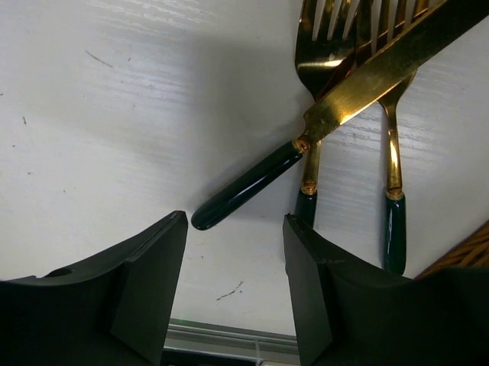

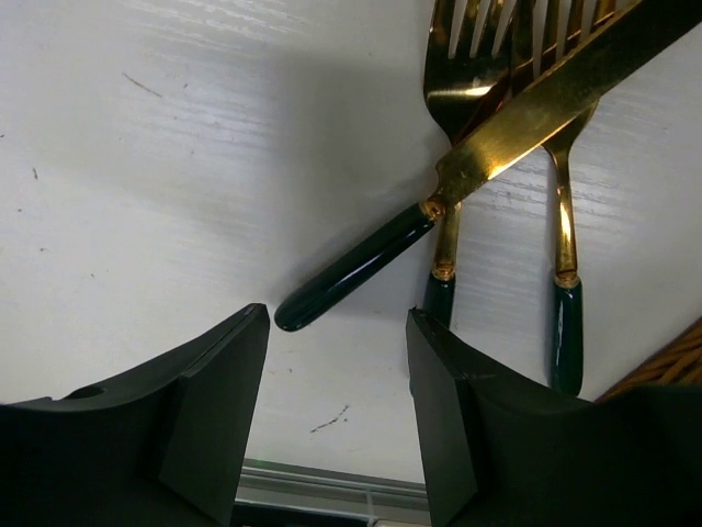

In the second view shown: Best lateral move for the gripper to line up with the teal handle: right.
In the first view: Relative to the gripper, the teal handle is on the right.
